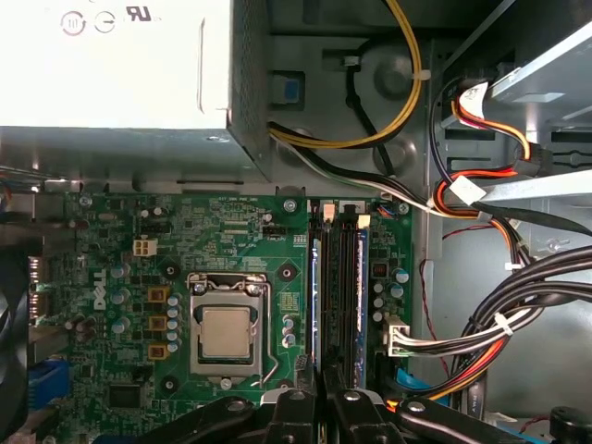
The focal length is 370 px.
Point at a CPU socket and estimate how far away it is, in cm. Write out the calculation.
Pixel: (227, 300)
Edge pixels: (228, 273), (228, 376)
Size in pixels = 376 - 273 = 103 px
Actual size ~ 6.6 cm
Distance from the camera = focal length * actual size / size in pixels = 370 * 6.6 / 103 = 23.7 cm
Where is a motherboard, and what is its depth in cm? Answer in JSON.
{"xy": [190, 300], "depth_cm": 23.3}
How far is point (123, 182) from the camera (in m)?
0.242
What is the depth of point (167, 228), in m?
0.234
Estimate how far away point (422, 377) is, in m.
0.248
